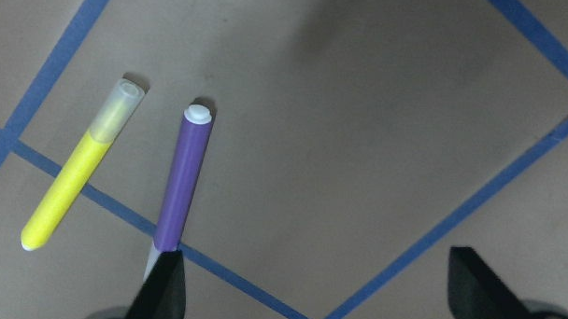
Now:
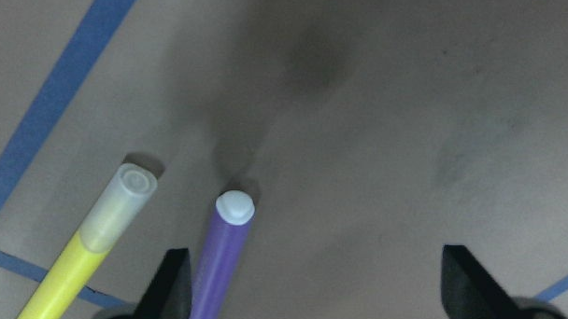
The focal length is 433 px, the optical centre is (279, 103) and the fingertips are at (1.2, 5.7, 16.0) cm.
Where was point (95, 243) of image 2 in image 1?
[100, 135]
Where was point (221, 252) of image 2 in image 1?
[188, 145]
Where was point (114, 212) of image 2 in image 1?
[115, 110]
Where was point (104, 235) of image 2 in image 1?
[107, 128]
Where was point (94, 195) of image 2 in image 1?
[102, 104]
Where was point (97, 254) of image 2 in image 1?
[102, 143]
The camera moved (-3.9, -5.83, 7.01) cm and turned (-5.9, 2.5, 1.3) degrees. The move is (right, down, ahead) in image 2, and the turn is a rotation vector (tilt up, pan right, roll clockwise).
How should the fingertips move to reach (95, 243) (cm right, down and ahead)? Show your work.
In image 1: (100, 135)
Lens distortion: small
Without the rotation = (100, 135) rotated by (5.9, -2.5, -1.3) degrees = (78, 95)
Disparity in y = 95 - 243 = -148 px
Pixels from centre = 95 - 103 = -8 px
Depth = (focal length · move down - pixels from centre · move ahead) / disparity = (433 · (-5.83) - (-8) · 7.01) / (-148) = (-2524.39 - (-56.08)) / (-148) = -2468.31 / (-148) = 16.7 cm
Right of the camera = (x - centre x) · depth / focal length = (95 - 279) · 16.7 / 433 = -7.1 cm
Down from the camera = (y - centre y) · depth / focal length = (243 - 103) · 16.7 / 433 = 5.4 cm
Offset = (right, down, depth) - fingertips = (-7.1, 5.4, 16.7) - (1.2, 5.7, 16.0) = (-8.3, -0.3, 0.7) cm
Between the fingers? no
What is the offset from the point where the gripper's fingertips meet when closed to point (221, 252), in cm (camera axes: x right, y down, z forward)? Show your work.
In image 1: (188, 145)
Lens distortion: small
Without the rotation = (188, 145) rotated by (5.9, -2.5, -1.3) degrees = (169, 103)
Disparity in y = 103 - 252 = -149 px
Pixels from centre = 103 - 103 = 0 px
Depth = (focal length · move down - pixels from centre · move ahead) / disparity = (433 · (-5.83) - 0 · 7.01) / (-149) = (-2524.39 - 0) / (-149) = -2524.39 / (-149) = 16.9 cm
Right of the camera = (x - centre x) · depth / focal length = (221 - 279) · 16.9 / 433 = -2.3 cm
Down from the camera = (y - centre y) · depth / focal length = (252 - 103) · 16.9 / 433 = 5.8 cm
Offset = (right, down, depth) - fingertips = (-2.3, 5.8, 16.9) - (1.2, 5.7, 16.0) = (-3.5, 0.1, 0.9) cm
Between the fingers? maybe
